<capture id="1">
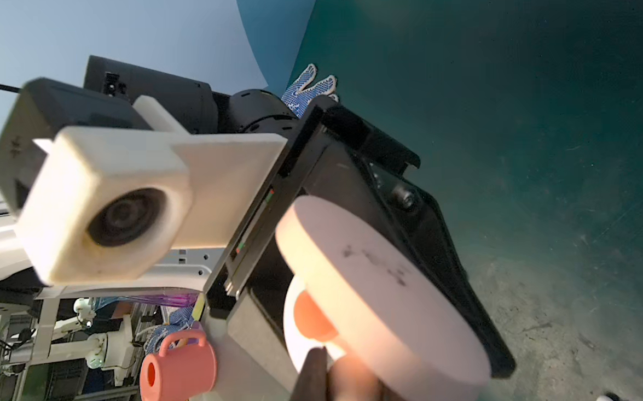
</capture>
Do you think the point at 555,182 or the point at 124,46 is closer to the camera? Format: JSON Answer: {"value": "point at 555,182"}
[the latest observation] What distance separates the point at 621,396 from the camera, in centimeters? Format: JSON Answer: {"value_cm": 28.0}
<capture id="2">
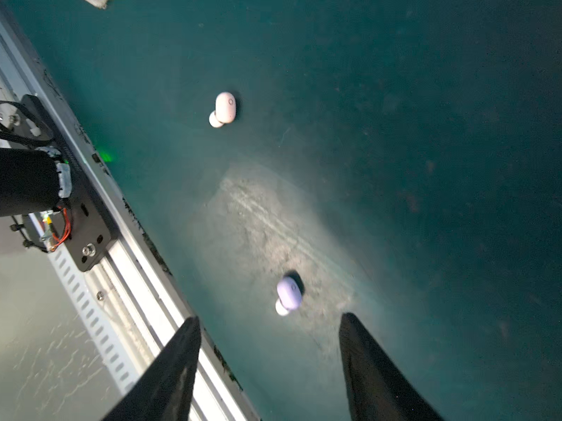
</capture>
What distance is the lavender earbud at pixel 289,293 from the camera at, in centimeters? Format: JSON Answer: {"value_cm": 17.8}
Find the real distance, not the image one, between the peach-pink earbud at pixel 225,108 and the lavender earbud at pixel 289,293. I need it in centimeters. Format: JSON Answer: {"value_cm": 13.8}
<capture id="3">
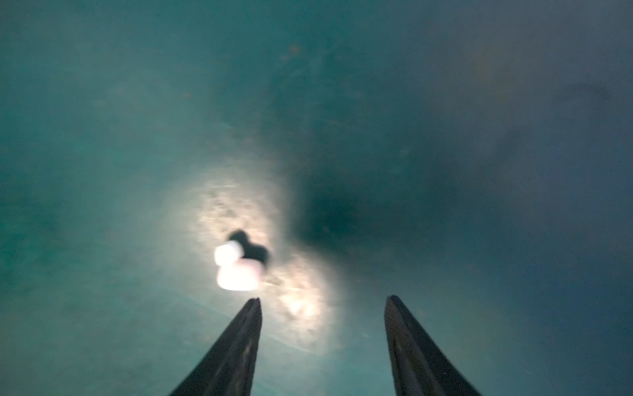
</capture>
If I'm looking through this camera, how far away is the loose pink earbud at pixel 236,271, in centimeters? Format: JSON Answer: {"value_cm": 11.3}
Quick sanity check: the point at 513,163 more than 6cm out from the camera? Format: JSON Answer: {"value": true}
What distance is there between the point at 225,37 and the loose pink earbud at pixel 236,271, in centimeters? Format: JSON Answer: {"value_cm": 10.6}
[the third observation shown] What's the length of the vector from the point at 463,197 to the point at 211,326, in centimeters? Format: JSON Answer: {"value_cm": 15.5}
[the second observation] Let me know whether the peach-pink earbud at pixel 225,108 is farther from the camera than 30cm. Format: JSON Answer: {"value": false}
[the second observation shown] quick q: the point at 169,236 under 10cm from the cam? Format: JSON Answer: {"value": false}
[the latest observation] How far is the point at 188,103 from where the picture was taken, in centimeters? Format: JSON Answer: {"value_cm": 10.8}
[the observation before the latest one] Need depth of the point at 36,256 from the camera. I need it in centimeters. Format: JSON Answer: {"value_cm": 28.1}
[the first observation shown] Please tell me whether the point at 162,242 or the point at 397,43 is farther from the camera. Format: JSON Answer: {"value": "point at 397,43"}
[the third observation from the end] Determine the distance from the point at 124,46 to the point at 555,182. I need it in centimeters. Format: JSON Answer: {"value_cm": 68.9}
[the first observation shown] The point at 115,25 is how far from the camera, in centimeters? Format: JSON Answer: {"value_cm": 62.1}
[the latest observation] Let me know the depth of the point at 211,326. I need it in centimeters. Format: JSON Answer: {"value_cm": 12.6}
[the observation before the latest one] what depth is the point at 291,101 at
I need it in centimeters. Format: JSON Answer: {"value_cm": 17.2}
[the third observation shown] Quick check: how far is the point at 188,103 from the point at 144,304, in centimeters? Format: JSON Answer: {"value_cm": 10.5}
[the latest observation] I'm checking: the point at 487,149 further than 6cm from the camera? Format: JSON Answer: {"value": true}
